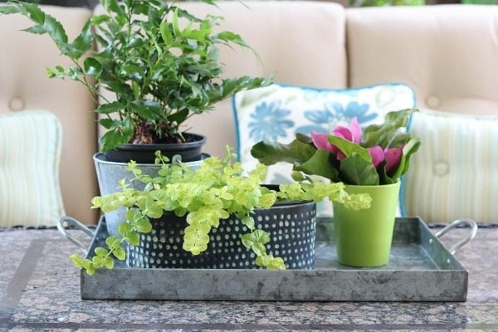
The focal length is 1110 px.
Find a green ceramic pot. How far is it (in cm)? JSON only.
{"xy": [367, 227], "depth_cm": 161.1}
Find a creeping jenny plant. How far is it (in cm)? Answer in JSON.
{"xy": [205, 205], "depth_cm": 147.8}
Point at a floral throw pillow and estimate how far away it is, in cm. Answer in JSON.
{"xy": [308, 114], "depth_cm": 253.0}
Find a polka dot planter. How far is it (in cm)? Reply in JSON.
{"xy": [228, 241], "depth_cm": 150.8}
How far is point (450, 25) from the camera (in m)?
2.724
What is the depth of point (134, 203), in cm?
151.2
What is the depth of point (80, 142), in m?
2.686
